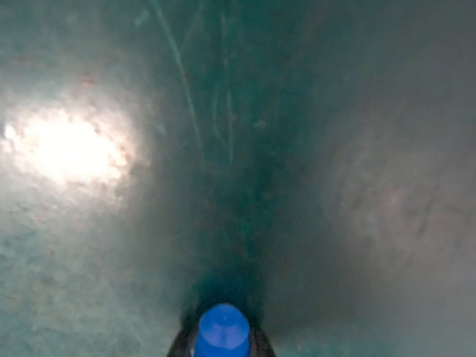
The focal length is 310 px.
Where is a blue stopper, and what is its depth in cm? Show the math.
Pixel: (222, 343)
Endpoints: (195, 352), (248, 355)
Apparent span = √((248 − 195)² + (355 − 352)²) = 53 px
Real span ≈ 1.4 cm
Depth = focal length × real span ÷ apparent span = 310 × 1.4 ÷ 53 = 8.2 cm
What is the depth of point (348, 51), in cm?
5.5
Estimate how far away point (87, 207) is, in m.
0.073
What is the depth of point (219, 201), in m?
0.071
